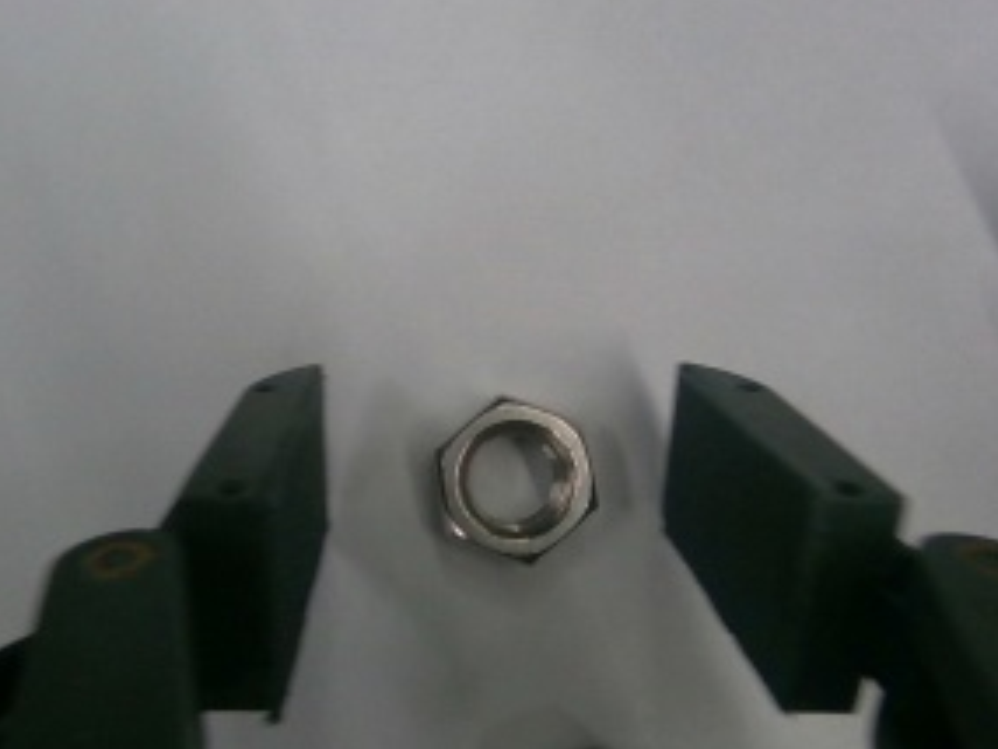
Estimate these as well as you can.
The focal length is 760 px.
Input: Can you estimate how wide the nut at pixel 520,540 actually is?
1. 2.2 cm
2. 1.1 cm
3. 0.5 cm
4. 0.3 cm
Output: 1
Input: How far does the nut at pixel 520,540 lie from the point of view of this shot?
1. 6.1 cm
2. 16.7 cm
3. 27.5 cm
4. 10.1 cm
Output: 4
